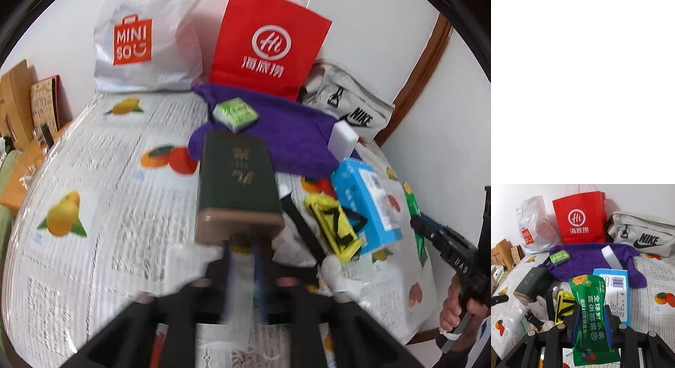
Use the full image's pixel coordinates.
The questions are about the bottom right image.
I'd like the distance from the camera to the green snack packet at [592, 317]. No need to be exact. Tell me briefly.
Around 0.11 m.
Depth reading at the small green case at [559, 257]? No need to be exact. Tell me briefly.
About 0.39 m.
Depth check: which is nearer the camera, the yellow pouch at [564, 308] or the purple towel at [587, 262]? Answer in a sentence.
The yellow pouch is closer.
